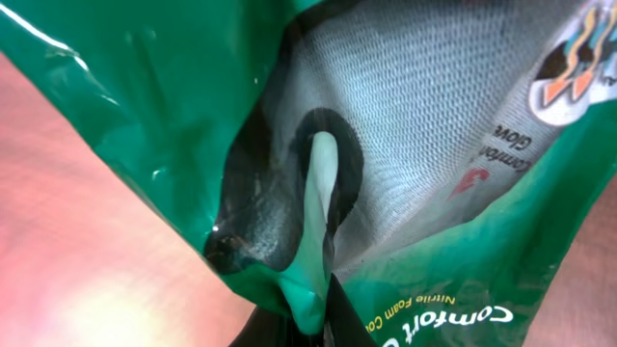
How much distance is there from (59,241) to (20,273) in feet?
0.118

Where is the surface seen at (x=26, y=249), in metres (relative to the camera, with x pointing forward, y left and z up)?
(0.213, 0.192, -0.053)

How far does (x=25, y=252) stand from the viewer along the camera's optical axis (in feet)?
0.700

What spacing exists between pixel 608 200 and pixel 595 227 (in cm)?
1.6

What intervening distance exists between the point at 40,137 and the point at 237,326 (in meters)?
0.191

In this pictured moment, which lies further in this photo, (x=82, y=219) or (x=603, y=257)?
(x=82, y=219)

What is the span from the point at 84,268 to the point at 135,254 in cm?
3.9

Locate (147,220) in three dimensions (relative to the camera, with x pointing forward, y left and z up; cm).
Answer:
(20.2, 10.3, -3.1)

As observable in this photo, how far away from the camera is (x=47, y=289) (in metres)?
0.209

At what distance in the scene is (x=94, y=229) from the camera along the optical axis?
0.679 ft

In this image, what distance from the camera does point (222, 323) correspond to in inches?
7.43

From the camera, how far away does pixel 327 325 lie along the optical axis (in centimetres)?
6.7

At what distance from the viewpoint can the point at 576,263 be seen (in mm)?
163

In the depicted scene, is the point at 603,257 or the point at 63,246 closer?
the point at 603,257

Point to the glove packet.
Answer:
(125, 126)

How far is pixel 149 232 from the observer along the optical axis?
0.201 m

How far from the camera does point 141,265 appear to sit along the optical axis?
20.0 cm
